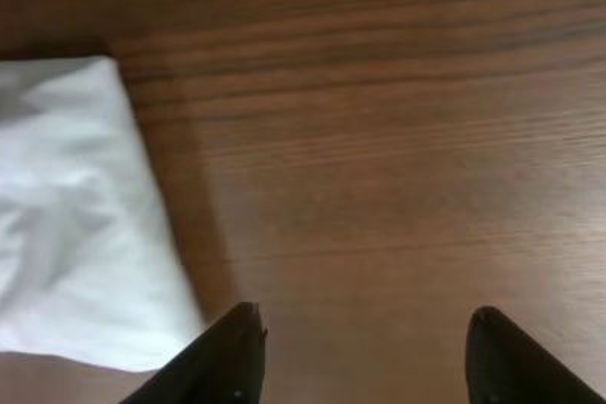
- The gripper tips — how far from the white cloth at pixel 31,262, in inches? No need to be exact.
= 8
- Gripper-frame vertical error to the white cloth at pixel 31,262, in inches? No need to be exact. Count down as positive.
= 3
